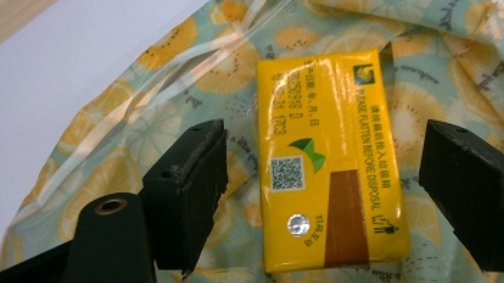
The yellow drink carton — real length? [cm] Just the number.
6.3
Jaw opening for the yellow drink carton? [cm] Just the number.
3.9
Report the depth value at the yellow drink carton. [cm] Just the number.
9.0
